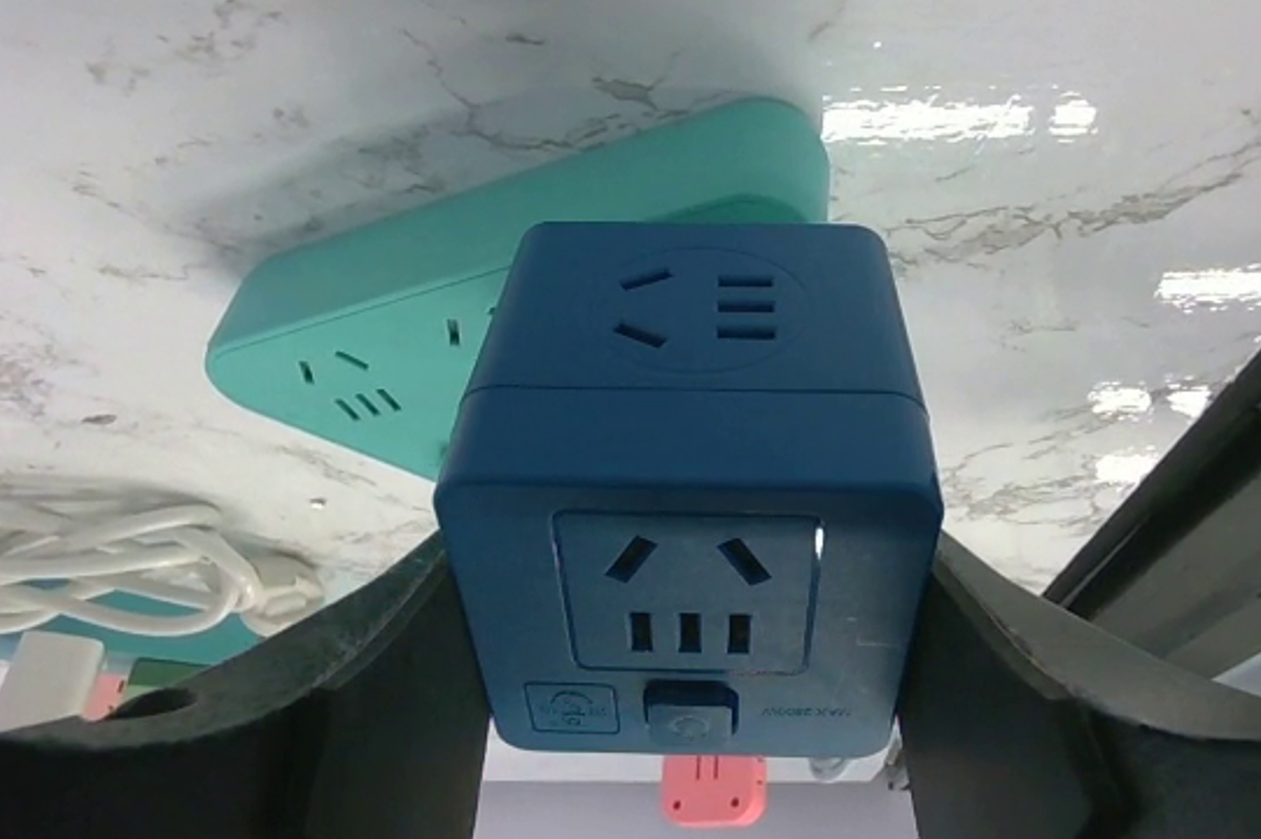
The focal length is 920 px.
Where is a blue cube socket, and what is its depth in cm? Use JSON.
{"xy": [693, 506], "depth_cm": 10.3}
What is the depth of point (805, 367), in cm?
11.7
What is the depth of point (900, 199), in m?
0.206
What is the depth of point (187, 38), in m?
0.169
